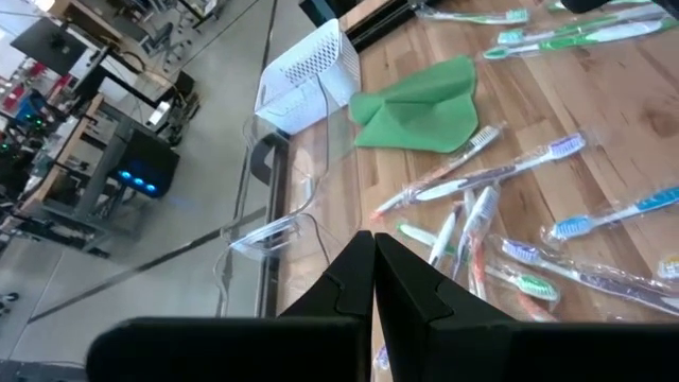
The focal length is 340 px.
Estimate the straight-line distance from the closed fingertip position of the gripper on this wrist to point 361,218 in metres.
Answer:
0.374

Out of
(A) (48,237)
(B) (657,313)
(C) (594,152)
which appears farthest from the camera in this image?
(A) (48,237)

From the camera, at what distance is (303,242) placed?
53.1 cm

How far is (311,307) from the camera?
6.2cm

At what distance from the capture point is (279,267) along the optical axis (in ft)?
1.756

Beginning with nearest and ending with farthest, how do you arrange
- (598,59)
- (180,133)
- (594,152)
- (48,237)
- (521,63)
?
1. (594,152)
2. (598,59)
3. (521,63)
4. (48,237)
5. (180,133)

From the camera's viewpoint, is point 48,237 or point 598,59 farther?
point 48,237

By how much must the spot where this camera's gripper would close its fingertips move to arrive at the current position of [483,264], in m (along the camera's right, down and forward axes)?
(0.130, 0.051, 0.230)

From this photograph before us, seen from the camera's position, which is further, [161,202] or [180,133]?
[180,133]

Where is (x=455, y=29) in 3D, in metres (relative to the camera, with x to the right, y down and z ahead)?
(0.185, -0.267, 0.552)

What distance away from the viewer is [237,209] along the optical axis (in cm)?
250.2

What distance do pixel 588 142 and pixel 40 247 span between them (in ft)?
21.453

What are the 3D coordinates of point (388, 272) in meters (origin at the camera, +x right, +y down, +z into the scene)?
(0.011, 0.019, 0.082)

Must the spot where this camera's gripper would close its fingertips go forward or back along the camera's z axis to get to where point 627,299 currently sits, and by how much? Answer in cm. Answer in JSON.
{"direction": "forward", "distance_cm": 15.5}

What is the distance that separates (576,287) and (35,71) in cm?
479.8

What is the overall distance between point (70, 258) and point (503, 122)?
5341mm

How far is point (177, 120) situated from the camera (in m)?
4.152

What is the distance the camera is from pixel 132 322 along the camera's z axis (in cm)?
3.6

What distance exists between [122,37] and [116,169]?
9.096 ft

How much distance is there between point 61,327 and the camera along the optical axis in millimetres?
3435

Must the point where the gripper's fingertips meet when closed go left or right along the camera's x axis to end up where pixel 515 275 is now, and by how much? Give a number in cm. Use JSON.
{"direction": "right", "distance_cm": 15.2}

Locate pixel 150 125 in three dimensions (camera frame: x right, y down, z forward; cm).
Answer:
(-229.6, -81.8, 409.1)

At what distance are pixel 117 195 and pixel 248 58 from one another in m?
2.038

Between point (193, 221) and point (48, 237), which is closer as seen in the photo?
point (193, 221)

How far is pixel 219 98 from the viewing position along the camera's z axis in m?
3.903

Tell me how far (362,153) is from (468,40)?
23.5 centimetres

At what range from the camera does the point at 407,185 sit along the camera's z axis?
0.457 meters
